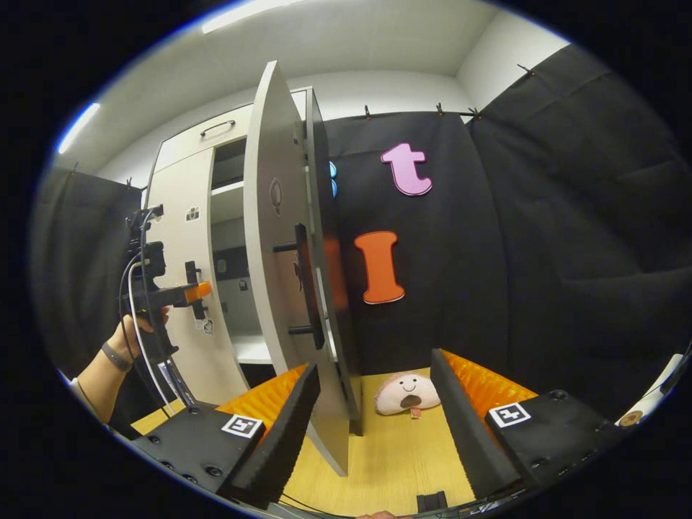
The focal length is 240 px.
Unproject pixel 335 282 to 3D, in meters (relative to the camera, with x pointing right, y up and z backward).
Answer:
(-0.017, -0.041, -0.362)

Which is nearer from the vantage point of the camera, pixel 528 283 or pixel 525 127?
pixel 525 127

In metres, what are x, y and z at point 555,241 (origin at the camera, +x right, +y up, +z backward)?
(0.456, 0.049, -0.349)

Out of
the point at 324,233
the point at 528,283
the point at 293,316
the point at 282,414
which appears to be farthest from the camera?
the point at 528,283

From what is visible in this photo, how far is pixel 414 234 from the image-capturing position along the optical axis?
1.791 ft

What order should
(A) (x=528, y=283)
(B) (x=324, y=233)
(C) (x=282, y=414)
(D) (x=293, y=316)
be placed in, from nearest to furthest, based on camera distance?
(C) (x=282, y=414) → (D) (x=293, y=316) → (B) (x=324, y=233) → (A) (x=528, y=283)

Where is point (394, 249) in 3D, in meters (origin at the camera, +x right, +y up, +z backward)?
(0.119, 0.027, -0.555)

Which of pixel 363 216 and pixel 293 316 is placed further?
pixel 363 216

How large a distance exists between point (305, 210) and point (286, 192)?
84mm

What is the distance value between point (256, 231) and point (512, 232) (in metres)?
0.58

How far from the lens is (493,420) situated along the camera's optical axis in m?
0.05

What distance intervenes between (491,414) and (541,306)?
54.9 centimetres

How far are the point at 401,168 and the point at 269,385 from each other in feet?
1.90

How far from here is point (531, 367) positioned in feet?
1.35

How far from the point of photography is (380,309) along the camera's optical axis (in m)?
0.57

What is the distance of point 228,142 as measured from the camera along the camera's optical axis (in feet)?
1.04

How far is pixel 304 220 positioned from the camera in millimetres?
277

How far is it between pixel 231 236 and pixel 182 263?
14.9 cm

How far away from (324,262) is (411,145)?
459 mm

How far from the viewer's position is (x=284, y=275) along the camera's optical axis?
179 millimetres

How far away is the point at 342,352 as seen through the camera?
302 mm

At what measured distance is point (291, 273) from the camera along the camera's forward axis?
0.20 meters

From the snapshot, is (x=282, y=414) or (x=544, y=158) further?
(x=544, y=158)
